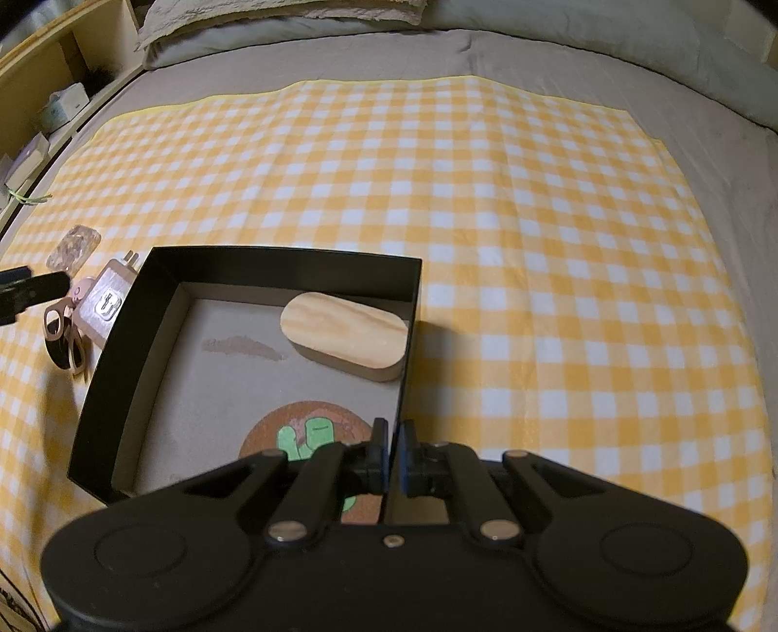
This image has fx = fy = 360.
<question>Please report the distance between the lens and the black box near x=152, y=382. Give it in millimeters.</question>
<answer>Around 229 mm.</answer>
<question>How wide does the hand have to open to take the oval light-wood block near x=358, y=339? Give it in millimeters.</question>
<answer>Around 43 mm.</answer>
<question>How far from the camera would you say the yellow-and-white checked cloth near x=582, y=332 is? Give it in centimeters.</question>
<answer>Around 24.6 cm.</answer>
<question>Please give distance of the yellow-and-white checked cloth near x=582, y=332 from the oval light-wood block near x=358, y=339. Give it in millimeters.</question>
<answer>Around 163 mm.</answer>
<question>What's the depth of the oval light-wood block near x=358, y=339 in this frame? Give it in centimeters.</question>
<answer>Around 22.2 cm.</answer>
